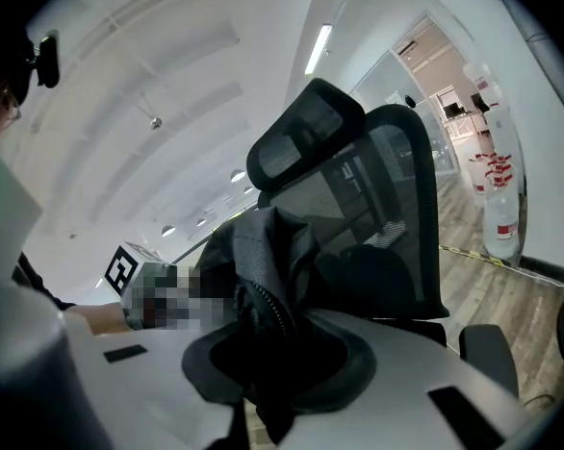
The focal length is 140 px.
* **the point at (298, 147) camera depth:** 0.357m
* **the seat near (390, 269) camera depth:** 0.302m
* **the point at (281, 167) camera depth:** 0.413m
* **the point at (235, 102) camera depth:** 2.708m
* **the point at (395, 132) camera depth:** 0.216m
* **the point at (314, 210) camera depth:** 0.419m
